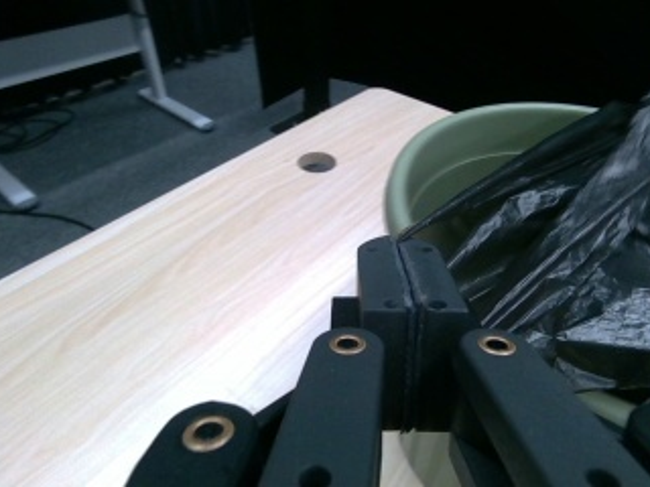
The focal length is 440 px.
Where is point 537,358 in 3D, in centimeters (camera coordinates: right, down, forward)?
(3.3, 1.8, 6.6)

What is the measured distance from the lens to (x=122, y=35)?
6.418ft

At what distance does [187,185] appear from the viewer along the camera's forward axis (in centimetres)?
53.1

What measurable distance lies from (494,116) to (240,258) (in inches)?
10.84

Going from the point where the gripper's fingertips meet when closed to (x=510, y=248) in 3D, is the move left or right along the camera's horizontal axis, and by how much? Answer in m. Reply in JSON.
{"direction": "right", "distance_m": 0.055}

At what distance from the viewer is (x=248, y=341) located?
371 mm

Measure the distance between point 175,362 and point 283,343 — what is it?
0.085 meters

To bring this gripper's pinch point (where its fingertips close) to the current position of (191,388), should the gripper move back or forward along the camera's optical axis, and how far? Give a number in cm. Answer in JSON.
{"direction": "forward", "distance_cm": 22.8}

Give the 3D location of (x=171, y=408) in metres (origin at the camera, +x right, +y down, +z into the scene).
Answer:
(-0.111, 0.121, 0.329)

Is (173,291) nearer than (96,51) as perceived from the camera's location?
Yes

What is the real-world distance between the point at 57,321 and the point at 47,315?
0.013 meters

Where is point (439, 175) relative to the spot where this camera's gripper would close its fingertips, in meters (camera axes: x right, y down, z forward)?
(0.051, -0.048, 0.147)

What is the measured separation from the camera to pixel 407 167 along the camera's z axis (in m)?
0.215

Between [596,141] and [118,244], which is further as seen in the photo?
[118,244]

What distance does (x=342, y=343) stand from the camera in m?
0.073

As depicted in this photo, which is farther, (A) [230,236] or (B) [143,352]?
(A) [230,236]

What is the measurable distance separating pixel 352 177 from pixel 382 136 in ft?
0.372

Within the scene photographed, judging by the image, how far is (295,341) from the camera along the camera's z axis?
371 mm

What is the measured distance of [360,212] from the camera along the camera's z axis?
0.498m

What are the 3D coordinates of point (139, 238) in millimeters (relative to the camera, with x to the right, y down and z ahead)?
(-189, -5, 464)

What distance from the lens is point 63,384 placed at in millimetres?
345

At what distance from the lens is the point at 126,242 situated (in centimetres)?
45.9

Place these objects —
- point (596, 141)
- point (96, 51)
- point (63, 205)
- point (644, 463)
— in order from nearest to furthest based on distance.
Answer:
point (644, 463) < point (596, 141) < point (63, 205) < point (96, 51)

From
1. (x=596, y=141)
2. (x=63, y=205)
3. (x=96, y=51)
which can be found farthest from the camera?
(x=96, y=51)

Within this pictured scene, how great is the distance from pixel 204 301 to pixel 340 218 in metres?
0.172

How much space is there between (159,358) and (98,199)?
1.394m

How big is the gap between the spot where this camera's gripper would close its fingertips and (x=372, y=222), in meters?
0.374
